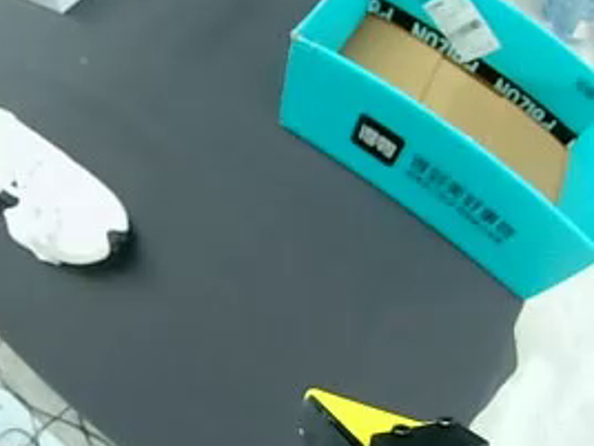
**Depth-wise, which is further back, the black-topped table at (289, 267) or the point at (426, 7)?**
The point at (426, 7)

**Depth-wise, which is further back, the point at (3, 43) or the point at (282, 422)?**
The point at (3, 43)

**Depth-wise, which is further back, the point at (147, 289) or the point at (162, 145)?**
The point at (162, 145)

